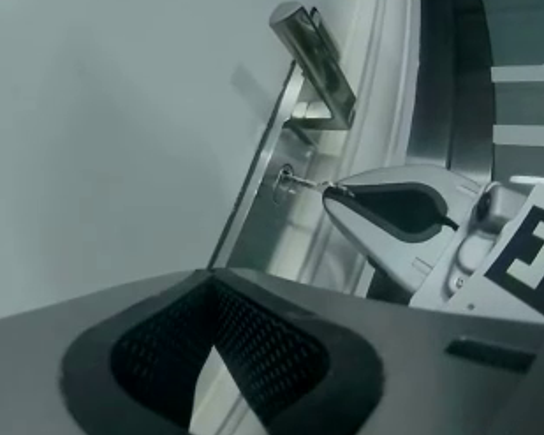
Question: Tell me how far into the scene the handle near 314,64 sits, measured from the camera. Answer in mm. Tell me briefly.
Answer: From the viewpoint of this photo, the handle near 314,64 is 170 mm away.

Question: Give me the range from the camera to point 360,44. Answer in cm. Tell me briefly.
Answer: From the viewpoint of this photo, point 360,44 is 31.4 cm away.

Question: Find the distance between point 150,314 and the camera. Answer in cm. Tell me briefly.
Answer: The range from the camera to point 150,314 is 7.7 cm.

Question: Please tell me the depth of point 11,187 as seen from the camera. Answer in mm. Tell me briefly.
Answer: Seen from the camera, point 11,187 lies at a depth of 97 mm.

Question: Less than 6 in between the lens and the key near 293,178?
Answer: no

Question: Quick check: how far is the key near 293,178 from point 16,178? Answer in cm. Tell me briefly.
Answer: A string stretched from the key near 293,178 to point 16,178 would measure 22.3 cm.

